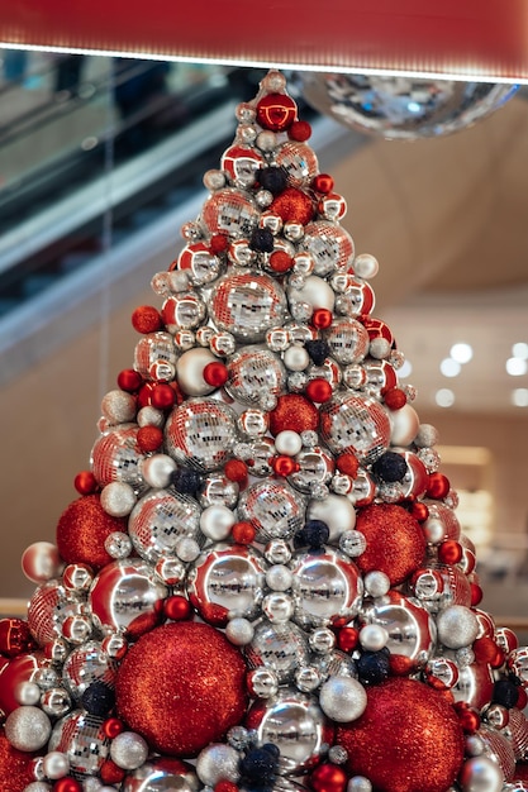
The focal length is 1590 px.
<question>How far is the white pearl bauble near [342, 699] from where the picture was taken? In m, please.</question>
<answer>3.229 m</answer>
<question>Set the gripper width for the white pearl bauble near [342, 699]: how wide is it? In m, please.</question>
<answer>0.094 m</answer>
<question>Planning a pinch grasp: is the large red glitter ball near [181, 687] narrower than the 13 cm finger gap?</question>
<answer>No</answer>
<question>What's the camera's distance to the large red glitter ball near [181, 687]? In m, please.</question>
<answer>3.214 m</answer>
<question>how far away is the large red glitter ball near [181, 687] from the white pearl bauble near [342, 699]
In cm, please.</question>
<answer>32.7 cm</answer>
